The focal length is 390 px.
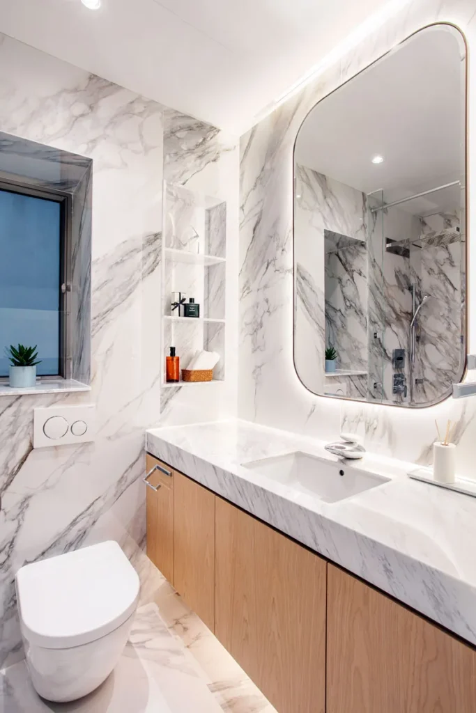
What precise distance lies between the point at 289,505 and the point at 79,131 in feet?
5.74

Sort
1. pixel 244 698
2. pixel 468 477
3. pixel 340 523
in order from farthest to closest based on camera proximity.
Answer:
1. pixel 244 698
2. pixel 468 477
3. pixel 340 523

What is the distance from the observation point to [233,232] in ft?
7.30

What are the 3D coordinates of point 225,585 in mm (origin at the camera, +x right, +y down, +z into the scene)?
(-42, 772, 1322)

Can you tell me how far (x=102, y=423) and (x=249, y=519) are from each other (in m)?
0.89

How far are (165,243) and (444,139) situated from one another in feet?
4.33

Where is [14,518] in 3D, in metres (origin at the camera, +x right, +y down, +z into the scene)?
(-0.90, 0.65, 1.58)

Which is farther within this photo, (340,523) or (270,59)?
(270,59)

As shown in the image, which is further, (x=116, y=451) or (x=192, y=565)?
(x=116, y=451)

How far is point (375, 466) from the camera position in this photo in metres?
1.35

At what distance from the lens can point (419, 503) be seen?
1035mm

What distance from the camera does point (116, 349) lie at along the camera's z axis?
1.82 metres

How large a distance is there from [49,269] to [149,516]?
135cm

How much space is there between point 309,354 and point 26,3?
5.55 ft

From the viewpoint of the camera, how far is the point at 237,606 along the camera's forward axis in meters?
1.26

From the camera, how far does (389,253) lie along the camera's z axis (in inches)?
56.0

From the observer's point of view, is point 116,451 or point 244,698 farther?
point 116,451

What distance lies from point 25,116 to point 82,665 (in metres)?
2.00

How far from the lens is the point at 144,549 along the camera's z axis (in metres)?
1.91

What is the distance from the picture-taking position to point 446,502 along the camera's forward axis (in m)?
1.05

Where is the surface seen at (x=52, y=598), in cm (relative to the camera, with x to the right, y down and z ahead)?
(-63, 82, 134)

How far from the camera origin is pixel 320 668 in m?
0.97

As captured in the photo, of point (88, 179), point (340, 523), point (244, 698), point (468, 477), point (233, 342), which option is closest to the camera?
point (340, 523)
